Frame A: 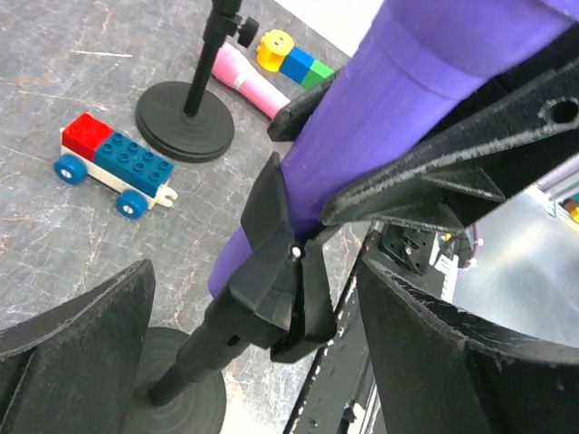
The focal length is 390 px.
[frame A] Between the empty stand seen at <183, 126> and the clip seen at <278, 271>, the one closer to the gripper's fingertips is the clip.
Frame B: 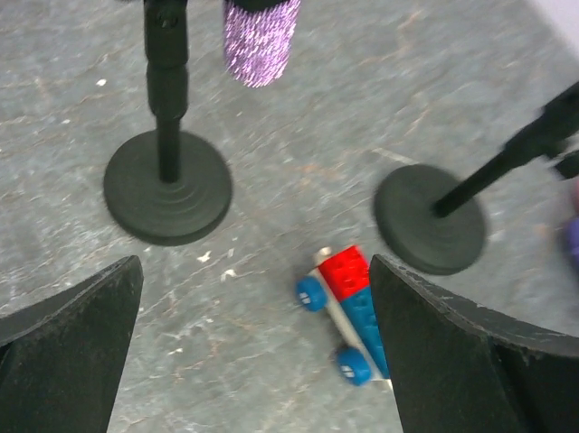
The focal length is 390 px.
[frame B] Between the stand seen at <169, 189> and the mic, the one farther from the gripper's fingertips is the stand.
